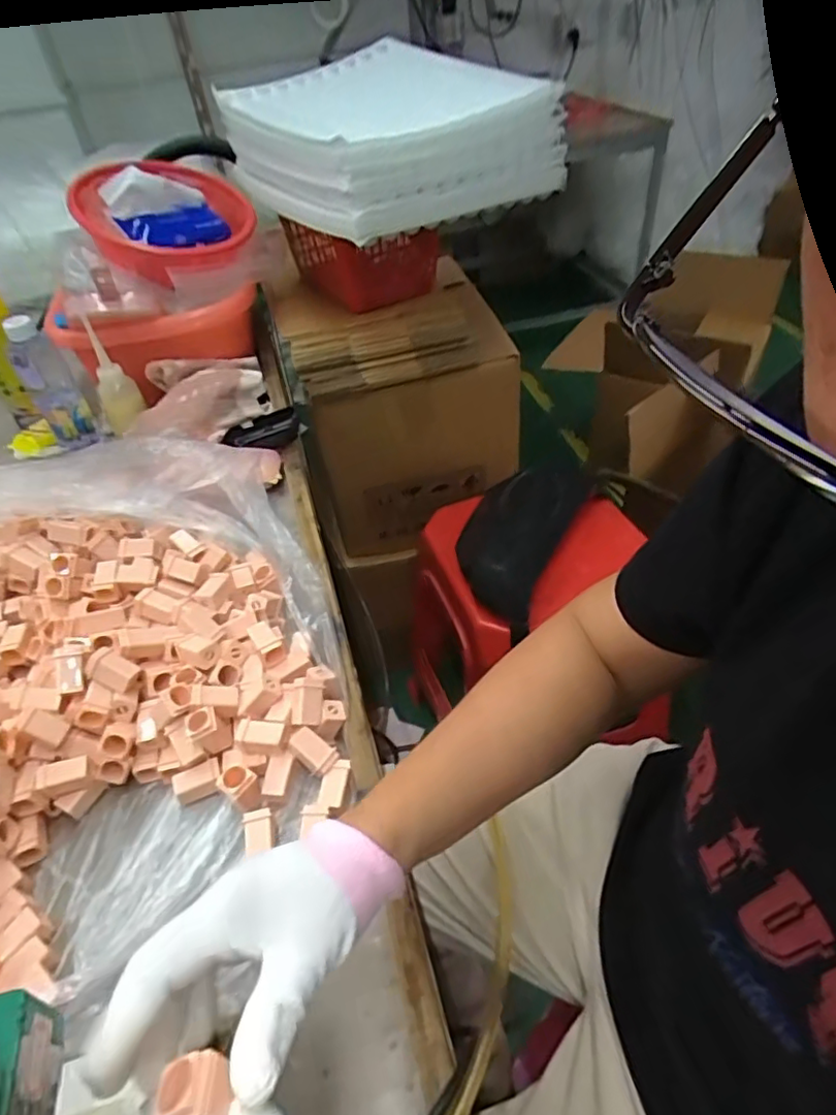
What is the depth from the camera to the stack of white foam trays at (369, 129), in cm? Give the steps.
Opposite edges: (236, 181), (563, 89)
Real size across the line of sight ≈ 44.3 cm
Apparent size = √((563 - 236)² + (181 - 89)²) = 340 px
Focal length ≈ 620 px
Distance from the camera = focal length · real size / apparent size = 620 · 44.3 / 340 = 80.8 cm
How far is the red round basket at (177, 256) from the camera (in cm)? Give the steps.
Opposite edges: (69, 184), (240, 253)
Real size across the line of sight ≈ 24.2 cm
Apparent size = √((240 - 69)² + (253 - 184)²) = 184 px
Distance from the camera = focal length · real size / apparent size = 620 · 24.2 / 184 = 81.5 cm
